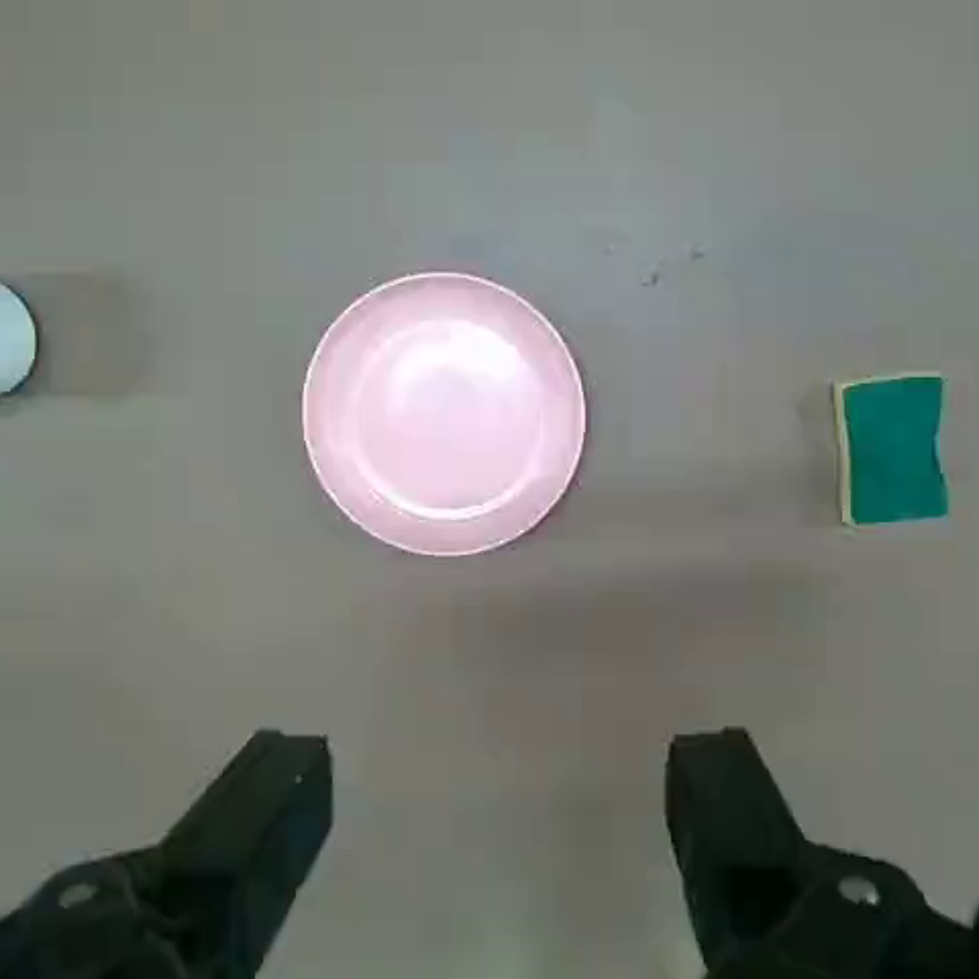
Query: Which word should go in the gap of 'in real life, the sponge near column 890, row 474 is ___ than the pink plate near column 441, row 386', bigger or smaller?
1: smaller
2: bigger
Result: 1
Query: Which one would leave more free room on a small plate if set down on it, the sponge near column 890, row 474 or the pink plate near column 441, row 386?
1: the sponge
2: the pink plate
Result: 1
